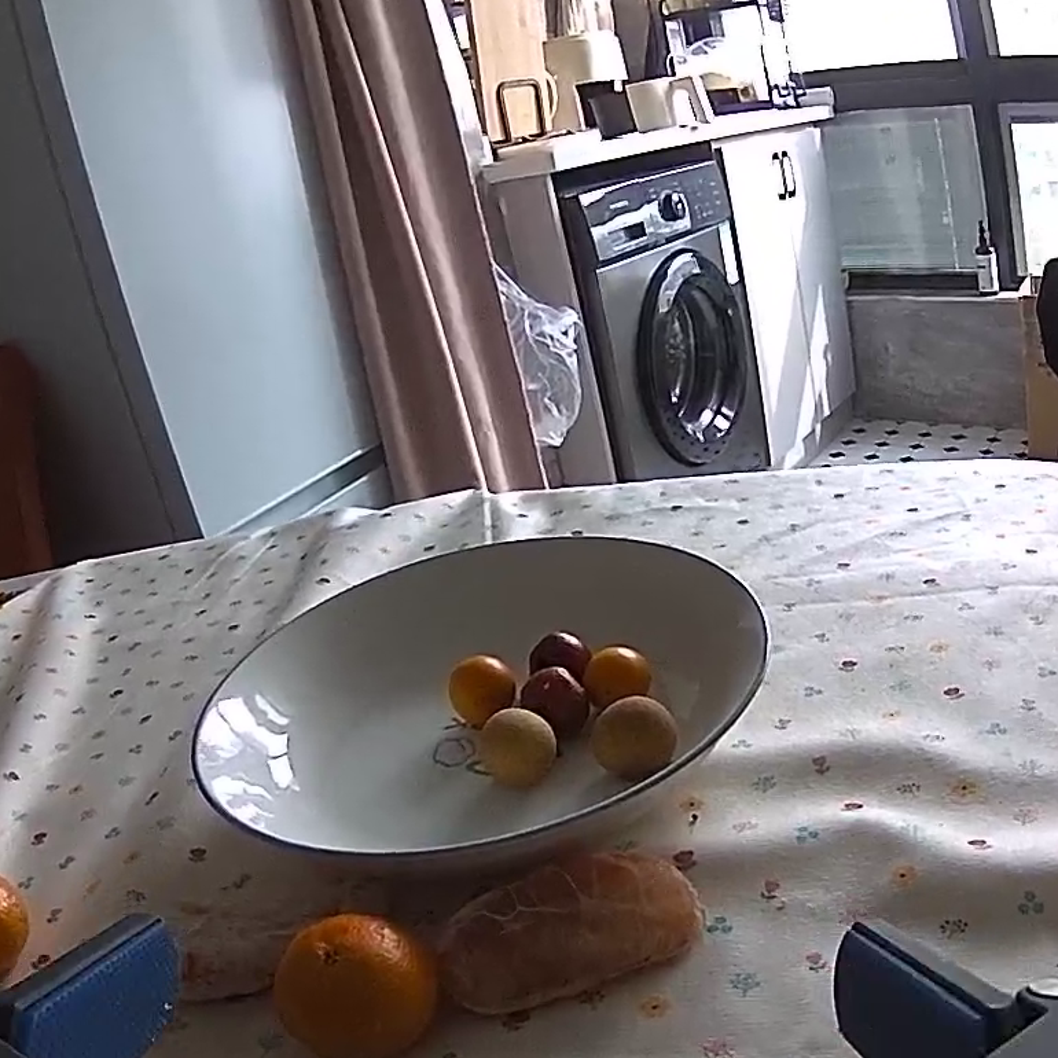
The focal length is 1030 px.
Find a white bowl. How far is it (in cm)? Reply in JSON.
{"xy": [334, 734], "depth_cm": 39.5}
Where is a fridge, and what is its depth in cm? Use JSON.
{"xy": [116, 183], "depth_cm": 98.0}
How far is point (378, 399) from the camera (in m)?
1.336
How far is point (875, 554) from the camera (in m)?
0.450
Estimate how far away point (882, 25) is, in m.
2.239
